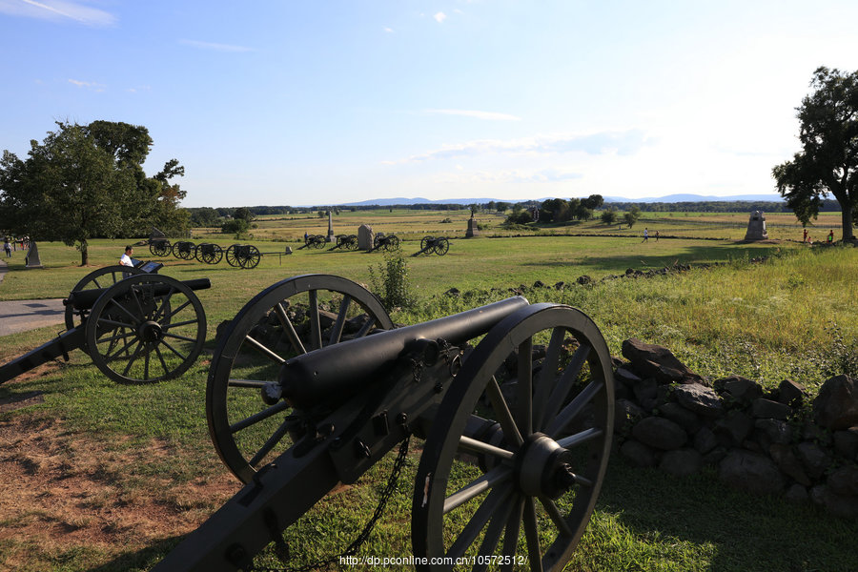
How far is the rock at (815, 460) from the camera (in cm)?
397.3
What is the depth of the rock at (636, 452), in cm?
466.8
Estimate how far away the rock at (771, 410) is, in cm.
429.7
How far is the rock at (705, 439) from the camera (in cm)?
452.0
